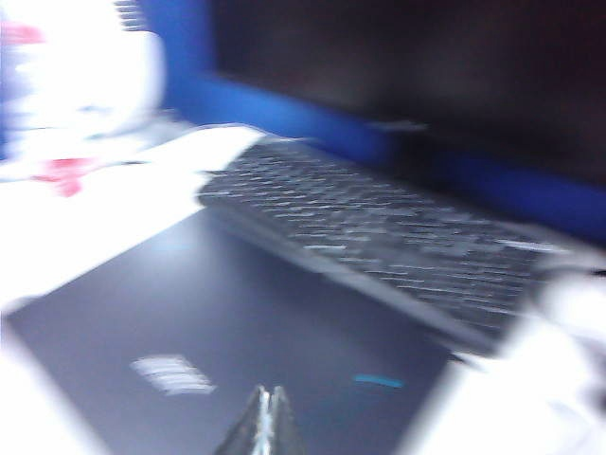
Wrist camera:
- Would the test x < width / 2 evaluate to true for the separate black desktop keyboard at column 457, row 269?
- no
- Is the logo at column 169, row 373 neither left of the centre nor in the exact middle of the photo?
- no
